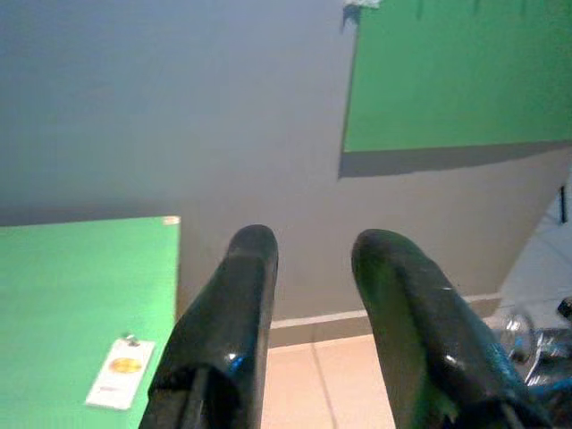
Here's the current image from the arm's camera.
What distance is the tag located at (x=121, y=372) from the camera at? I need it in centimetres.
44.6
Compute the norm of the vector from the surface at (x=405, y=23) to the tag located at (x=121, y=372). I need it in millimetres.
654
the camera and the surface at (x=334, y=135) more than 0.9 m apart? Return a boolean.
false
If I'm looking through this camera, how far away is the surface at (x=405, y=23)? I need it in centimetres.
58.1
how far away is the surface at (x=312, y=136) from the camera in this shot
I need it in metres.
0.676
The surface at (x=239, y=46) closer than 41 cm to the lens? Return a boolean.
false
